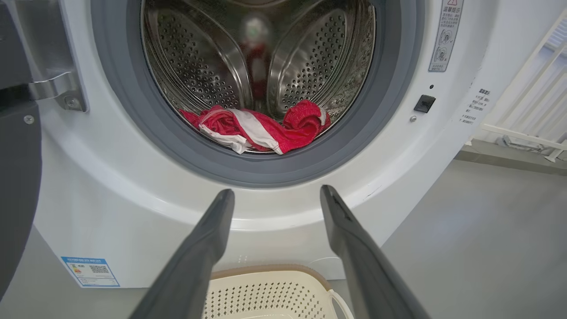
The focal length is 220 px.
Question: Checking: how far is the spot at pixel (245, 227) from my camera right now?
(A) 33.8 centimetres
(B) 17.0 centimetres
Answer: (A) 33.8 centimetres

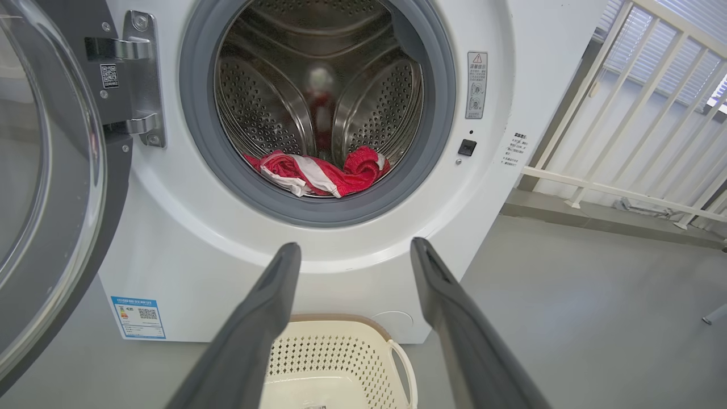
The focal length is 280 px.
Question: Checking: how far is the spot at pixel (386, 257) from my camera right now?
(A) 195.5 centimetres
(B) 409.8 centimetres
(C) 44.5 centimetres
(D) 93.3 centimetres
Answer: (C) 44.5 centimetres

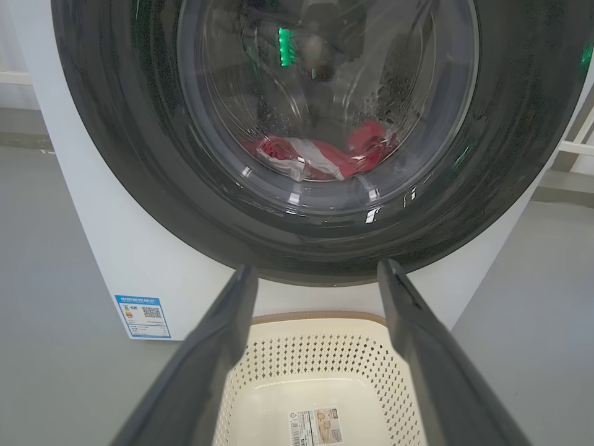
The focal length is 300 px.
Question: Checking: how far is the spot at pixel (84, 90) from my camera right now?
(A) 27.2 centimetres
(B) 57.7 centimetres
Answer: (A) 27.2 centimetres

